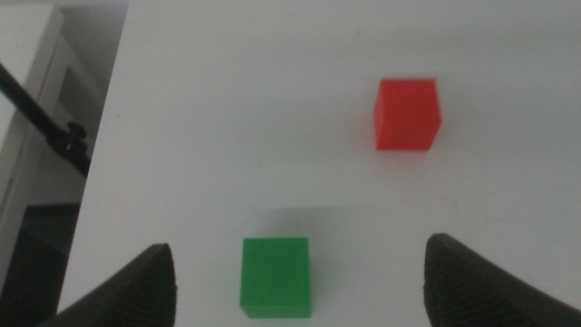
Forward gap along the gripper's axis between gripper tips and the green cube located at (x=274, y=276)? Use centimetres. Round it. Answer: around 15 cm
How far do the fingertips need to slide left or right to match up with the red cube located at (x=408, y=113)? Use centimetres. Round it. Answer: 10 cm right
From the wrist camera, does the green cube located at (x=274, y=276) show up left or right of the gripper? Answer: left
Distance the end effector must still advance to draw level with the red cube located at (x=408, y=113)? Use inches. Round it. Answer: around 10 in
